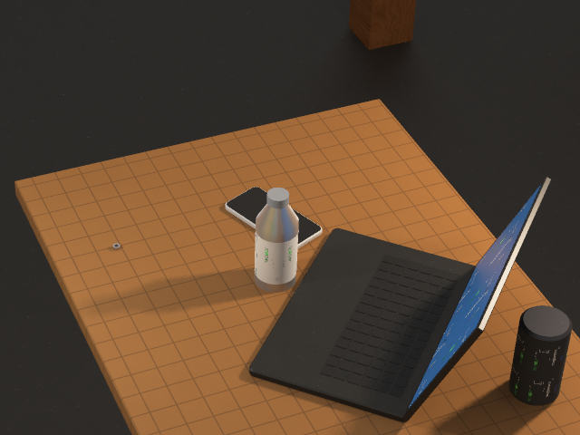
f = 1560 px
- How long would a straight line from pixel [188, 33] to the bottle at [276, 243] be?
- Best guess: 2.43 m.
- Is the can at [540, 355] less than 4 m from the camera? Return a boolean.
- true
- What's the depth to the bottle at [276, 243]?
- 2.12 m from the camera.
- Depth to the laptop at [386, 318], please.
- Somewhere near 2.12 m.
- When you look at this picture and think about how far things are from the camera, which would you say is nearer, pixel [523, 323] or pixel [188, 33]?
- Pixel [523, 323], it seems.
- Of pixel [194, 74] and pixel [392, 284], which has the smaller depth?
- Pixel [392, 284], it seems.
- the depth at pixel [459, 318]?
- 2.04 m or so.
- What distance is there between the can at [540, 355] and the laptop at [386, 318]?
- ~0.25 m
